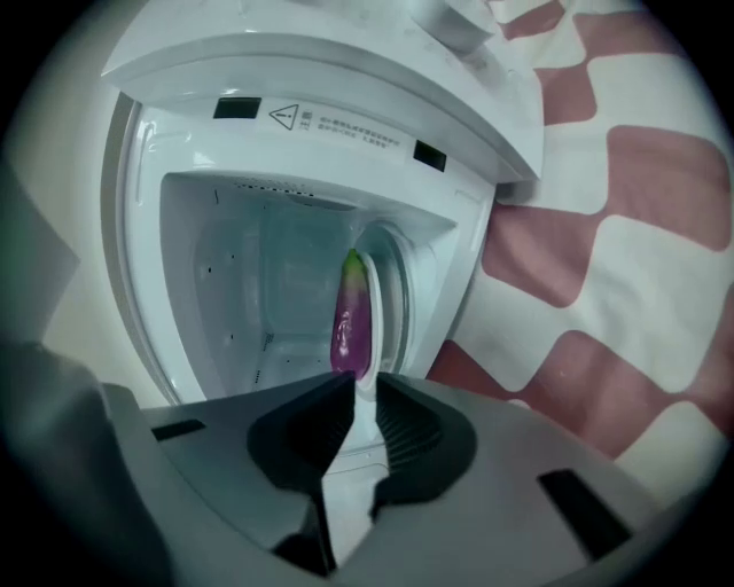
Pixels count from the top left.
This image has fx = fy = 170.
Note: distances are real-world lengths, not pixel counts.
The estimated distance from point (319, 279) to point (404, 362) is 25.4 cm.
Given point (319, 279) and point (468, 228), the farther one from the lens is point (319, 279).
The direct distance between point (477, 320) and point (468, 228) works out to 7.9 cm.
Relative to the camera, point (438, 204) sits at a depth of 9.6 cm.
